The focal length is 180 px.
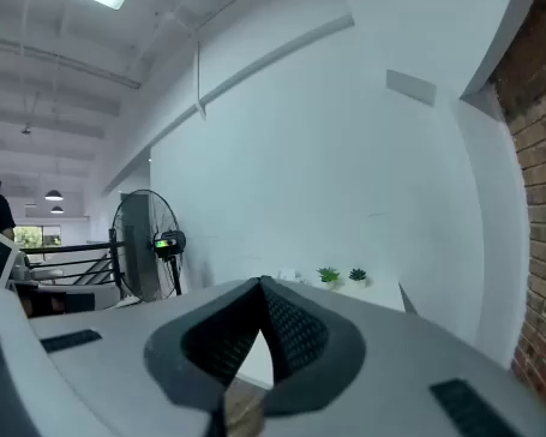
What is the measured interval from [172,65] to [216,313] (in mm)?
2393

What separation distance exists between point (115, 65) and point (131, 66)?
0.700ft

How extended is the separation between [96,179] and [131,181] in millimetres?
2262

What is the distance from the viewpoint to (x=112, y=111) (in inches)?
88.14

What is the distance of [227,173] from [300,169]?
50.4 centimetres

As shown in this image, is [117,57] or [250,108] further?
[117,57]

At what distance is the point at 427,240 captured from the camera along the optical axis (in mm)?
627

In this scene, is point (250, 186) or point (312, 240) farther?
point (250, 186)

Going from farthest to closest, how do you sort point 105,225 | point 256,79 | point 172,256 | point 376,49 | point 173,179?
point 105,225, point 173,179, point 172,256, point 256,79, point 376,49

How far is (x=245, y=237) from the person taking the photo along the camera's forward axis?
1089 mm

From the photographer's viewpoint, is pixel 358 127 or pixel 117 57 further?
pixel 117 57

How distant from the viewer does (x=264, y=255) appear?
3.376ft

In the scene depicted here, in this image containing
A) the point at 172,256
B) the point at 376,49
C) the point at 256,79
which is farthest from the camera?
the point at 172,256

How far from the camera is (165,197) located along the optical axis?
1.57 metres

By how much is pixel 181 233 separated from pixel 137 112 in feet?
6.83

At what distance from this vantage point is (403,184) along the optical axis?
2.154 ft

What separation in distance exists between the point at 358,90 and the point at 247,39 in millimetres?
895

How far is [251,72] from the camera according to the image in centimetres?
95.7

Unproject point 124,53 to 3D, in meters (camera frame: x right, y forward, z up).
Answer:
(-1.801, 1.221, 1.906)

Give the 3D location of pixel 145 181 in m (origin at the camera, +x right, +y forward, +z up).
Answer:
(-1.807, 2.207, 0.470)

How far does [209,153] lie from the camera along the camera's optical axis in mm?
1203

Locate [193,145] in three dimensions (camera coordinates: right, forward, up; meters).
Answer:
(-0.635, 1.291, 0.567)

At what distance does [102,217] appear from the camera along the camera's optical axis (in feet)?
10.77
